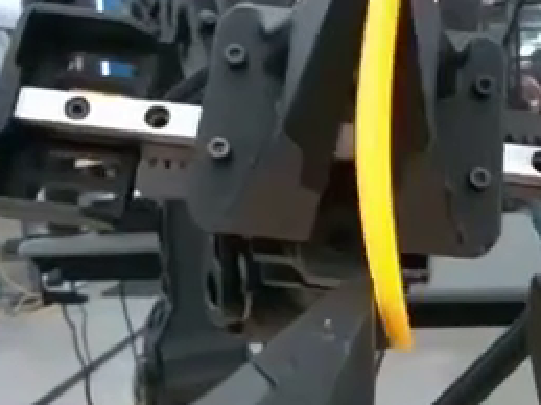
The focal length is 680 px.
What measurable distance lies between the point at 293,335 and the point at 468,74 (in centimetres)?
11.5

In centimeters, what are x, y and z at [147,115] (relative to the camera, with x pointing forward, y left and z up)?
(18.9, 3.2, 2.3)

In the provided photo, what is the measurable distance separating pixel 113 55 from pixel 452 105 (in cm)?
9.7

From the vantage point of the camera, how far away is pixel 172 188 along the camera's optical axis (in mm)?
191

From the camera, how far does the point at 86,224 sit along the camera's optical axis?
198 mm

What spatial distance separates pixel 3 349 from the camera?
3.858 metres

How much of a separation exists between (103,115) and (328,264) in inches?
2.80

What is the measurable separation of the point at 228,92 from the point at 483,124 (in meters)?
0.065

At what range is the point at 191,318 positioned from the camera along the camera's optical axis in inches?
21.29

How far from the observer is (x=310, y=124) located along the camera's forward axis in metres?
0.138

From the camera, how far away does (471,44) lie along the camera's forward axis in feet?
0.577

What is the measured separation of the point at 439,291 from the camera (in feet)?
3.040

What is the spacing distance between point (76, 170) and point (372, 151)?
0.113 metres

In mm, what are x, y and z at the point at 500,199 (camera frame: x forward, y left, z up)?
(165, -58, 1)

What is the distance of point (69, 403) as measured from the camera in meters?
3.066

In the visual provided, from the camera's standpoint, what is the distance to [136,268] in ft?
3.357

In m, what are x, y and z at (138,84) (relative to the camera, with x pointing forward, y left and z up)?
(0.203, 0.036, 0.034)
